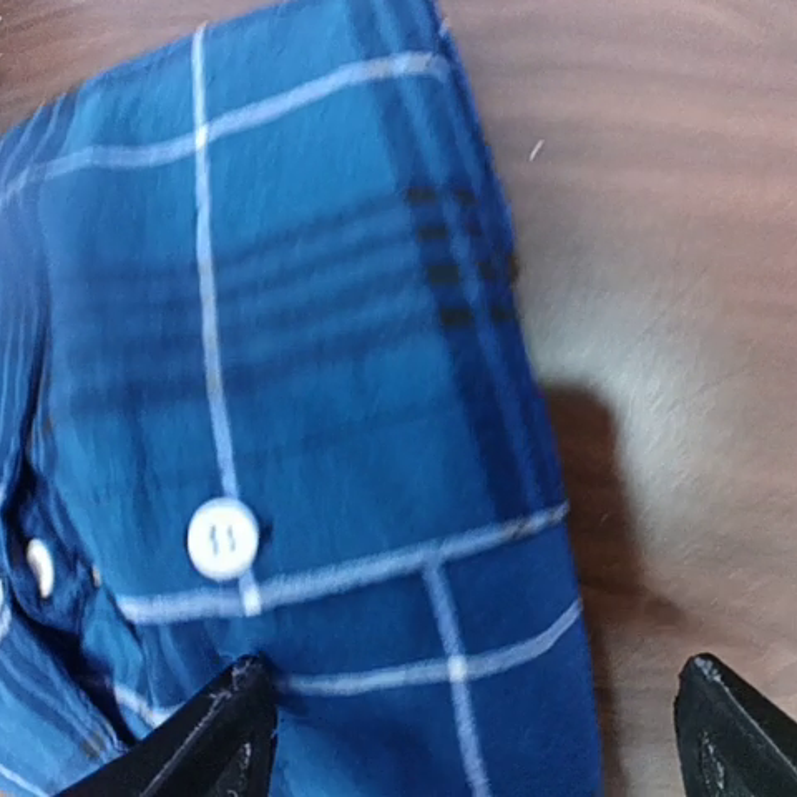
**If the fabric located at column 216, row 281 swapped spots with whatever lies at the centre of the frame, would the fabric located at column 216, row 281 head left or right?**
right

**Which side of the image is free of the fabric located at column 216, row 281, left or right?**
right

